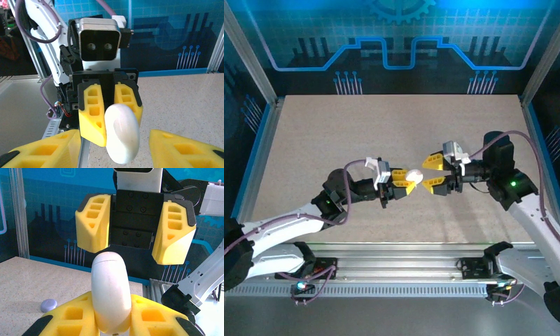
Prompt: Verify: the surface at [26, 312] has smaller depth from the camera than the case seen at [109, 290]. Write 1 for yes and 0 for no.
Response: 0

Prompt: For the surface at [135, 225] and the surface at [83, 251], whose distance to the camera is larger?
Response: the surface at [83, 251]

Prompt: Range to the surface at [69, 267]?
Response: roughly 76.9cm

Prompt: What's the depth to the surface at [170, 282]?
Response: roughly 69.6cm

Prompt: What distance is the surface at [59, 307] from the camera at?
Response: roughly 6.9cm

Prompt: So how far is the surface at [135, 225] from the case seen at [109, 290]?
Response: roughly 11.8cm

